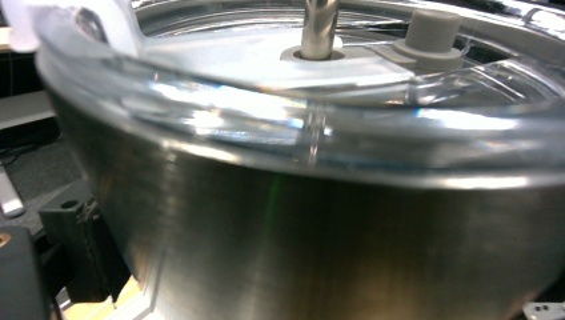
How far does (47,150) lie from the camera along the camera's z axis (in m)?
1.776

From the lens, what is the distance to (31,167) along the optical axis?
167.2 centimetres

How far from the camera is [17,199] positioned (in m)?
1.442

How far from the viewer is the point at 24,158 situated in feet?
5.569

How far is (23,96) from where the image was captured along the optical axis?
152.8 centimetres

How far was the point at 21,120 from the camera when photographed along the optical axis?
1469 mm

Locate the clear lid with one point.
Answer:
(287, 127)

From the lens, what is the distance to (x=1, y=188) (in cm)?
140.7

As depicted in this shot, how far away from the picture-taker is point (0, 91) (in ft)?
4.860
